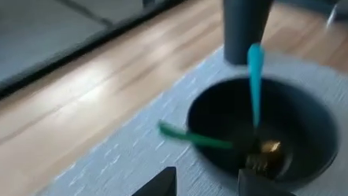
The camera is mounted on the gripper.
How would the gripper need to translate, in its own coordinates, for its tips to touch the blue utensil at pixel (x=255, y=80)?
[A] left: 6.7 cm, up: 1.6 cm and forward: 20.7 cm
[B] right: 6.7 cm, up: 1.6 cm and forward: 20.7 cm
[B] right: 6.7 cm, up: 1.6 cm and forward: 20.7 cm

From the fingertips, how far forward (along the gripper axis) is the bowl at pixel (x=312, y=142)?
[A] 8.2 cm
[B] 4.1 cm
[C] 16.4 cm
[C] 16.4 cm

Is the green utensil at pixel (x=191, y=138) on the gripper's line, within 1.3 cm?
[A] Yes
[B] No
[B] No

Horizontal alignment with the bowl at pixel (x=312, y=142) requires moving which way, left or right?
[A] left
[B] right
[B] right

